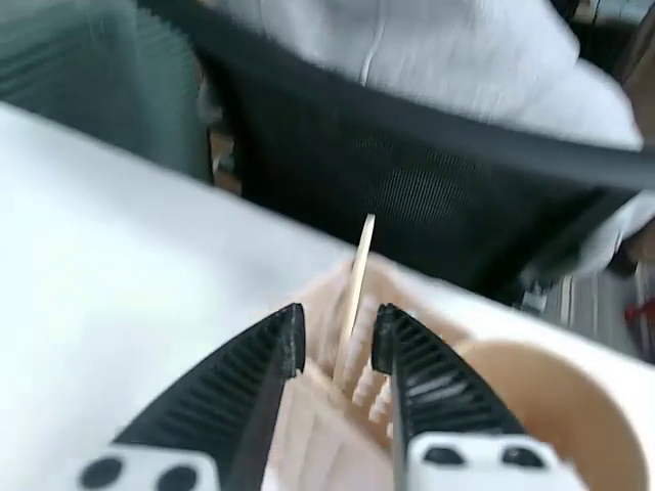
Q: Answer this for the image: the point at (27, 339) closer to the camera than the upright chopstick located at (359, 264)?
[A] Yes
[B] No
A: [B]
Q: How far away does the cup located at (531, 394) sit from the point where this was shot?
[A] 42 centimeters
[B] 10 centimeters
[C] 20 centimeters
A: [C]
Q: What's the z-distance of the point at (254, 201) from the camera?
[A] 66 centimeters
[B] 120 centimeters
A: [A]
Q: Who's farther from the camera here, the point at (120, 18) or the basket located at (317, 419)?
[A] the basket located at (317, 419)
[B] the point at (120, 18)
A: [B]
